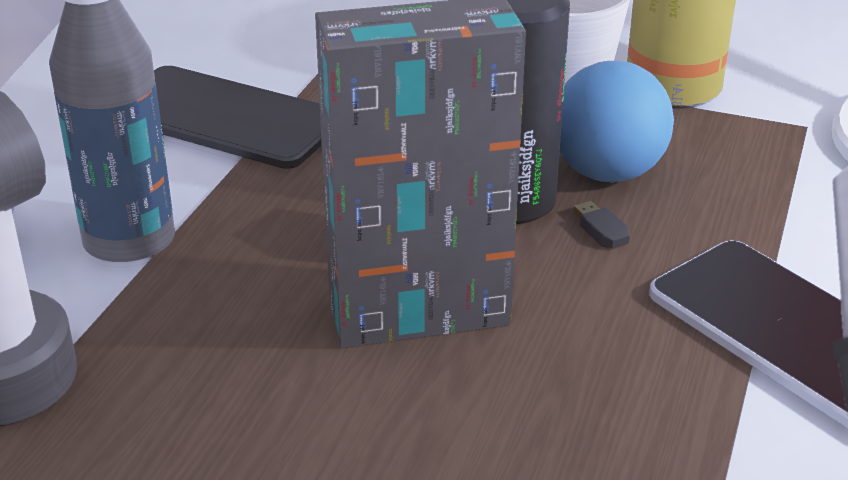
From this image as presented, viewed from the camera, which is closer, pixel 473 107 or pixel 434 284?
pixel 473 107

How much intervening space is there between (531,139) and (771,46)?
12.18 inches

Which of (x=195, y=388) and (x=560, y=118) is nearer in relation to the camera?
(x=195, y=388)

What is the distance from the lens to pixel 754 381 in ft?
2.12

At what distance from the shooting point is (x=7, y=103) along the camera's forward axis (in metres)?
0.57

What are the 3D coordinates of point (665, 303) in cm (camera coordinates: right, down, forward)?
(12.8, 3.4, 68.8)

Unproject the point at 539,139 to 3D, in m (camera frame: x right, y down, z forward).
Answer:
(0.064, -0.056, 0.722)

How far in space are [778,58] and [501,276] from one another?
0.38 metres

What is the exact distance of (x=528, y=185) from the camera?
738 mm

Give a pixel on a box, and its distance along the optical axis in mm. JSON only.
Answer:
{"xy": [420, 166], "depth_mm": 611}

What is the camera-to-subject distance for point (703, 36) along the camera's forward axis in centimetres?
83.4

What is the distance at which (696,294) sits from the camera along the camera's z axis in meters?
0.69

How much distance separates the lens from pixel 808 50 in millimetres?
941

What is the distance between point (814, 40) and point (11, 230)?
0.61 metres

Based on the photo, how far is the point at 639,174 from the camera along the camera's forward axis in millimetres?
775

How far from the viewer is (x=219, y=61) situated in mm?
926

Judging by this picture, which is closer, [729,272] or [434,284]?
[434,284]

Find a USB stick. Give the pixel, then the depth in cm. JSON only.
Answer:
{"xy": [602, 225], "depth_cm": 74.0}

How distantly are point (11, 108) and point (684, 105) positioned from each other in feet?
1.51
